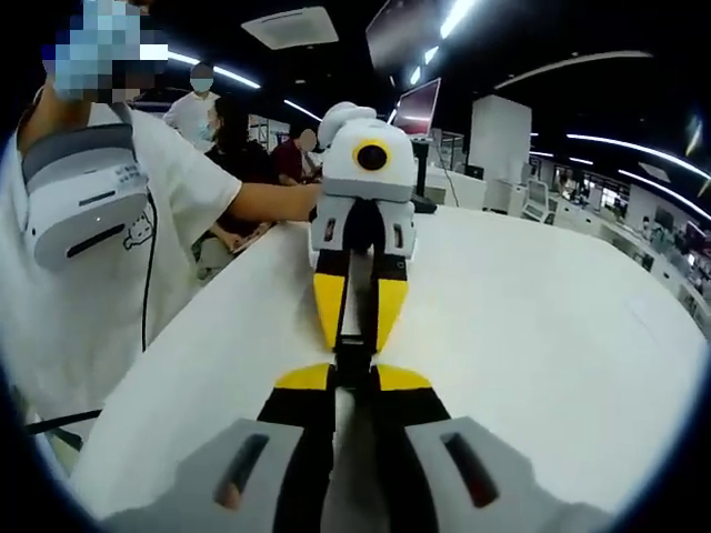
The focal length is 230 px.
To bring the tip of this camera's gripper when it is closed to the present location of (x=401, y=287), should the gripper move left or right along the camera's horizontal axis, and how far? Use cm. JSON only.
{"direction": "right", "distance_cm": 2.2}

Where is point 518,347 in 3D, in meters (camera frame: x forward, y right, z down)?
(0.159, 0.143, 0.071)

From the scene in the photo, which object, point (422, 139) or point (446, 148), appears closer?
point (422, 139)

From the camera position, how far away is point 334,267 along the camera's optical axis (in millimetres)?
169

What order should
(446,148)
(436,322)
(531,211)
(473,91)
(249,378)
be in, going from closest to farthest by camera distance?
(249,378), (436,322), (531,211), (473,91), (446,148)

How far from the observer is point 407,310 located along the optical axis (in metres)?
0.201

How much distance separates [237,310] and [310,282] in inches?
3.07

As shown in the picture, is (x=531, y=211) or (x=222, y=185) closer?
(x=222, y=185)

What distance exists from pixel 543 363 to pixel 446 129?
5786 mm

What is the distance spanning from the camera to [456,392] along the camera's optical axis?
0.124 metres

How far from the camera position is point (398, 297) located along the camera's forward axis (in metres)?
0.161

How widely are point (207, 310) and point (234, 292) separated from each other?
0.112ft

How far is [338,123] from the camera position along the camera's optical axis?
17.8cm

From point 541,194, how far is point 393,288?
329.0 cm

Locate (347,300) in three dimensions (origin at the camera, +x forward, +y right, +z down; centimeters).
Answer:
(20.5, -0.7, 3.1)

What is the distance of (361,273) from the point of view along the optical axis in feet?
0.815

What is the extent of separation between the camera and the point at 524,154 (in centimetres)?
346.1

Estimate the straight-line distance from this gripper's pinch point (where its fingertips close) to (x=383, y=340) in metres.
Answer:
0.023

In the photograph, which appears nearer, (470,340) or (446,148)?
(470,340)

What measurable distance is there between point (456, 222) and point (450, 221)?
1.2 cm

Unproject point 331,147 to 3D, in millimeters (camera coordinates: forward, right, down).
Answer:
(169, -19, -94)

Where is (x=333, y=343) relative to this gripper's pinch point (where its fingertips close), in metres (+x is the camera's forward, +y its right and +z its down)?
(0.019, -0.025, -0.004)

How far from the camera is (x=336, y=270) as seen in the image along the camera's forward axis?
16.7 cm

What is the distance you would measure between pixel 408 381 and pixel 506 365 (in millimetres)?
108

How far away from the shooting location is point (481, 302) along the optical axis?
8.57 inches

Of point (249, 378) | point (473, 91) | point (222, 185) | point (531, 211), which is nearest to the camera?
point (249, 378)

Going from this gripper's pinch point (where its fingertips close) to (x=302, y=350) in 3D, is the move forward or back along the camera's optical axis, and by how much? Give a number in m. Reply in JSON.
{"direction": "forward", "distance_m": 0.022}
